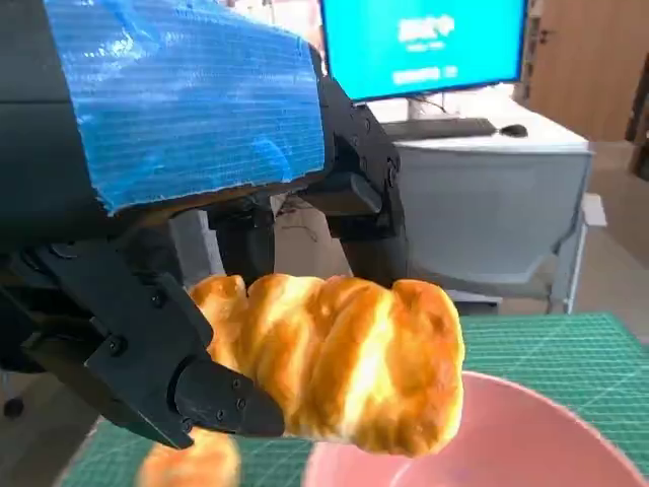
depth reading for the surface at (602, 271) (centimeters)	191.3
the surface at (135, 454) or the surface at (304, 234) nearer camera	surface at (135, 454)
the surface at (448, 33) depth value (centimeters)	112.2
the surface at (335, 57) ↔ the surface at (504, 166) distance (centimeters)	56.0
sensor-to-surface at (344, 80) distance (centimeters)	114.5
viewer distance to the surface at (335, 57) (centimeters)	111.6
